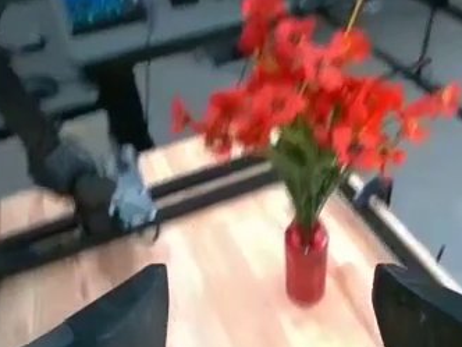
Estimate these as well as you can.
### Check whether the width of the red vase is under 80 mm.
yes

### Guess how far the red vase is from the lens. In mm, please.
519 mm

